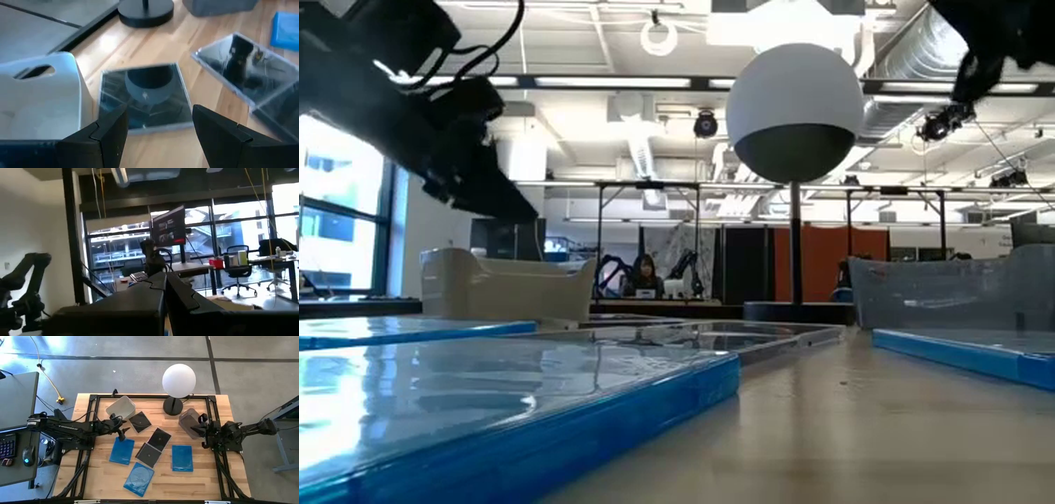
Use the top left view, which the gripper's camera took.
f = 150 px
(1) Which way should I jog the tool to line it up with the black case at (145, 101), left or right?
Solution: left
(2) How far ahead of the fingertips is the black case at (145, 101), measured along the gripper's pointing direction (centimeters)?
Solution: about 14.1 cm
